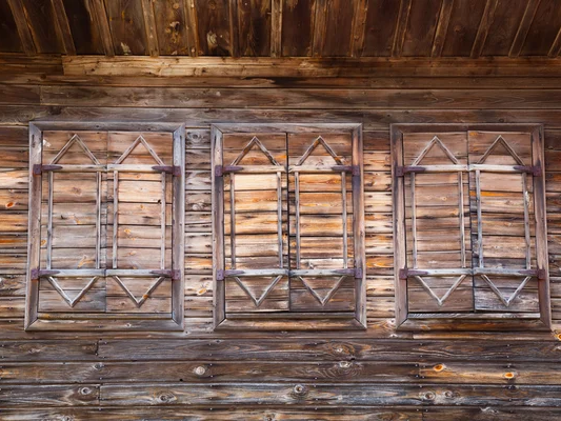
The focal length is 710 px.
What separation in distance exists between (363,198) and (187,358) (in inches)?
84.1

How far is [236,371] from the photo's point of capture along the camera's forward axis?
6329 millimetres

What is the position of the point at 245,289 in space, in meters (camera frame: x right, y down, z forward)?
(-0.31, 0.71, 6.34)

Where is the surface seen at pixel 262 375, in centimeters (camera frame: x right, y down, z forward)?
(-16, 147, 633)

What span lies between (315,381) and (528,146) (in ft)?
9.61

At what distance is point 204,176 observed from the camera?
21.4 ft

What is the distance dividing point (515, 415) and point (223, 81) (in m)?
4.03

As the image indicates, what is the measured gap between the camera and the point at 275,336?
637 cm

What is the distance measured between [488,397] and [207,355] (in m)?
2.54

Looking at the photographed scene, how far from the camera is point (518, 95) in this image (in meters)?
6.71

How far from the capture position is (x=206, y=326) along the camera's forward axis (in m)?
6.37

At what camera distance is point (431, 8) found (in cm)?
622

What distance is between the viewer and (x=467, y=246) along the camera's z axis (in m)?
6.40

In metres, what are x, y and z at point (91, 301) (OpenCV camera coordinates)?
(-1.67, 0.80, 6.28)

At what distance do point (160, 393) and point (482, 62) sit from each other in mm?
4240

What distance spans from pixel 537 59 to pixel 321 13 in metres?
2.15

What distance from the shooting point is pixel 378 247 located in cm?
648

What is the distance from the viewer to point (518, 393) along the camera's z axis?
20.9 ft
